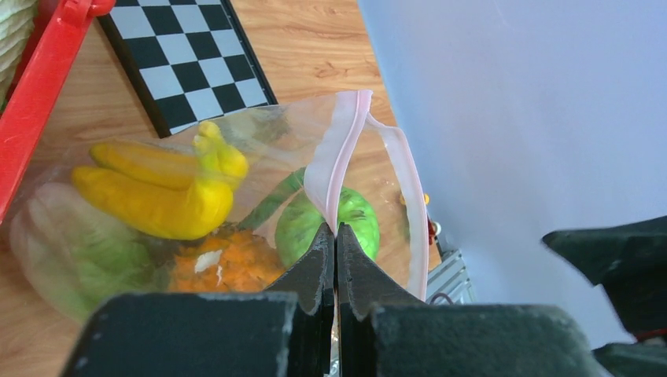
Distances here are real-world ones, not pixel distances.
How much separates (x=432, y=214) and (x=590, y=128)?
35.5cm

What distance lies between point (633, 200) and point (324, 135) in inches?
23.78

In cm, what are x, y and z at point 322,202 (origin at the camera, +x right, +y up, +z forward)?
(-0.7, -0.4, 14.0)

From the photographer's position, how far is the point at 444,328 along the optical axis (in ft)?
0.106

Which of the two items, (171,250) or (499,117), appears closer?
(171,250)

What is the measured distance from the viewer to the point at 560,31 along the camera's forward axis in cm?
54.2

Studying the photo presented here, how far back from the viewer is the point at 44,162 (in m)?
0.331

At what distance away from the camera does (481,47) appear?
0.631 m

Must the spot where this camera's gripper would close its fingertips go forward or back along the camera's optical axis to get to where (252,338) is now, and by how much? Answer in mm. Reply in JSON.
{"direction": "back", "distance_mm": 118}

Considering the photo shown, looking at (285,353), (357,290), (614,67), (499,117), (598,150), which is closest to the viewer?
(285,353)

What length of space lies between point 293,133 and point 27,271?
274mm

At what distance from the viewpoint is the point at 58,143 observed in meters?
0.341

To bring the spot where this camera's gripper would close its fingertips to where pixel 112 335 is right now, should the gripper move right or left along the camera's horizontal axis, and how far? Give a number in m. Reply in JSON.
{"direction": "left", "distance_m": 0.020}

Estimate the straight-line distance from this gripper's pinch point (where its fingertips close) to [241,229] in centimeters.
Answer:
10.8

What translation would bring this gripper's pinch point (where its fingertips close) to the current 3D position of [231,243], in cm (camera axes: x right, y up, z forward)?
(-7.4, -1.9, 8.8)

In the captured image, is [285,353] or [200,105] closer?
[285,353]

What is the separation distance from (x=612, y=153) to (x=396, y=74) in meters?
0.437

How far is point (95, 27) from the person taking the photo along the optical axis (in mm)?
383

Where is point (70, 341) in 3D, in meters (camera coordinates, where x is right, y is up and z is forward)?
(-0.254, -0.142, 0.317)

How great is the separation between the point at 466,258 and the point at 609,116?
390 millimetres

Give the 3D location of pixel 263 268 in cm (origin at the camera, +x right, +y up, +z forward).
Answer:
(-5.0, -5.0, 22.3)

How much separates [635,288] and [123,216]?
1.265 feet

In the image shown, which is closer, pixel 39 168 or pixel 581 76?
pixel 39 168

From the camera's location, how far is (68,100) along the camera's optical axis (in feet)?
1.161

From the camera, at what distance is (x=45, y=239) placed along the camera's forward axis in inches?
11.07

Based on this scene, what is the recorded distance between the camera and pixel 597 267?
0.781ft

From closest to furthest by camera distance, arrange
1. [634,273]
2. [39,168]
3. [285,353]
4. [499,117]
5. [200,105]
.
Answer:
[285,353]
[634,273]
[39,168]
[200,105]
[499,117]
